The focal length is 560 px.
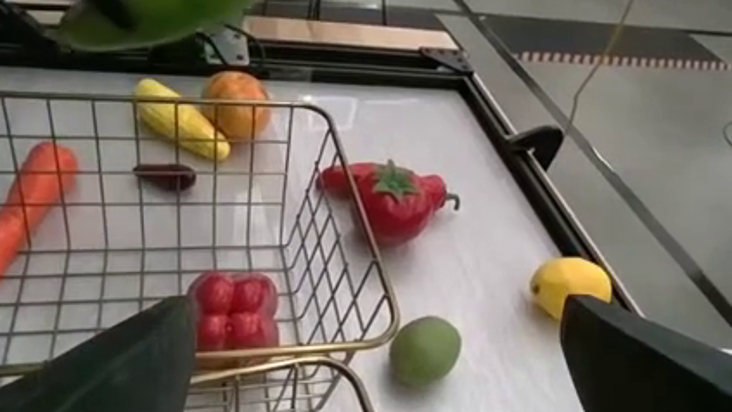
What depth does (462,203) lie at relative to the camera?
0.578 m

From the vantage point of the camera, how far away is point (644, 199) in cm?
231.1

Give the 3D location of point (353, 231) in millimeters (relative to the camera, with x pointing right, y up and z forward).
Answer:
(-12, -23, 513)

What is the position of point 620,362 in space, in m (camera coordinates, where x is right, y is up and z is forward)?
(0.040, -0.025, 0.090)

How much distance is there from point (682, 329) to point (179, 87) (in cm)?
175.5

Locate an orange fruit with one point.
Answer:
[234,90]

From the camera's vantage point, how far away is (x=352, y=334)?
0.427 metres

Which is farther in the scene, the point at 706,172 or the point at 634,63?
the point at 634,63

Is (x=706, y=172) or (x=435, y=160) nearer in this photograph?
(x=435, y=160)

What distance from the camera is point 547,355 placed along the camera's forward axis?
17.84 inches

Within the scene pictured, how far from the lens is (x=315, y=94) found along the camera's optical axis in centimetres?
67.9

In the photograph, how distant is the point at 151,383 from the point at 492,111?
26.25 inches

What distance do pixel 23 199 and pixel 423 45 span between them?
0.569 m

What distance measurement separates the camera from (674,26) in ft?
13.032

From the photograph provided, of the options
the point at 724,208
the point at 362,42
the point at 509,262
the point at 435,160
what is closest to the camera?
the point at 509,262

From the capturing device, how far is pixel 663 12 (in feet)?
13.645

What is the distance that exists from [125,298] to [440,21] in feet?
10.130

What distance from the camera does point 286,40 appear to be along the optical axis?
73.1 centimetres
